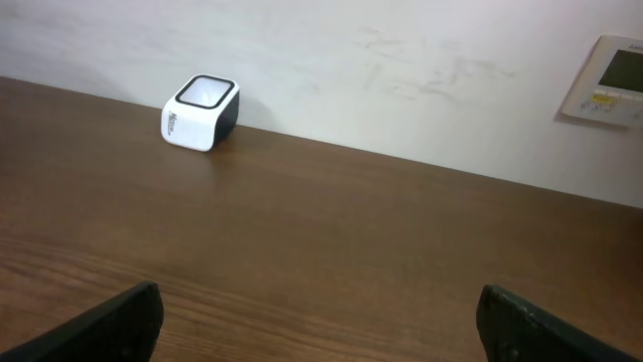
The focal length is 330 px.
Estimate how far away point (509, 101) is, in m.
0.543
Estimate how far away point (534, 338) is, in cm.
7.0
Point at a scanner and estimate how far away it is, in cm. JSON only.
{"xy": [201, 112], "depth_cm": 49.7}
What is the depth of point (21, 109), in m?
0.545
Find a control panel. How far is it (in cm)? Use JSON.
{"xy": [608, 81], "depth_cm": 49.2}
